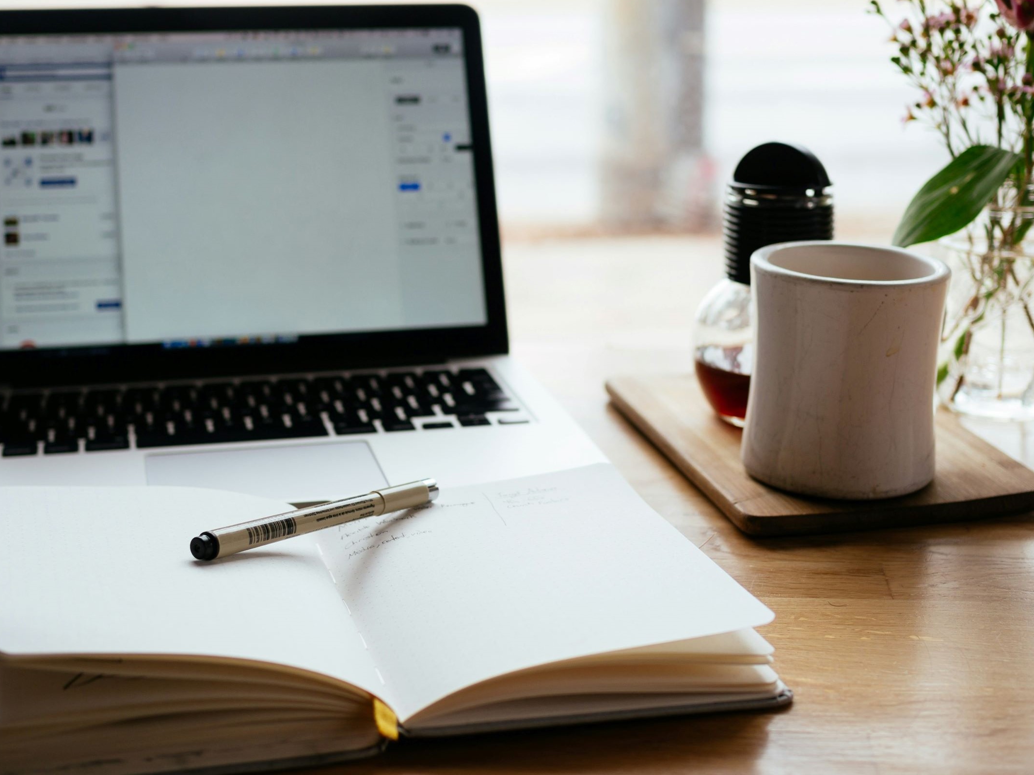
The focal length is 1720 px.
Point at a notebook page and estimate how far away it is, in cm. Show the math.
Pixel: (523, 583)
Opposite edges: (341, 590), (750, 594)
Span in the image = √((750 − 341)² + (594 − 590)²) = 409 px
Physical span ≈ 16.0 cm
Depth = focal length × physical span ÷ span in the image = 1720 × 16.0 ÷ 409 = 67.3 cm
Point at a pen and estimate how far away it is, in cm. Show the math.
Pixel: (310, 518)
Opposite edges: (192, 548), (435, 489)
Span in the image = √((435 − 192)² + (548 − 489)²) = 250 px
Physical span ≈ 10.1 cm
Depth = focal length × physical span ÷ span in the image = 1720 × 10.1 ÷ 250 = 69.5 cm
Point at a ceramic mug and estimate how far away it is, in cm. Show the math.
Pixel: (843, 370)
Opposite edges: (838, 498), (848, 243)
Span in the image = √((848 − 838)² + (498 − 243)²) = 255 px
Physical span ≈ 11.3 cm
Depth = focal length × physical span ÷ span in the image = 1720 × 11.3 ÷ 255 = 76.2 cm
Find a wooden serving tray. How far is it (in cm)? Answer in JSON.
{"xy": [796, 514], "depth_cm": 76.3}
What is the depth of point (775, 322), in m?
0.760
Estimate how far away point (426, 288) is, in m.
0.956
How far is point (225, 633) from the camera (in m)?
0.607
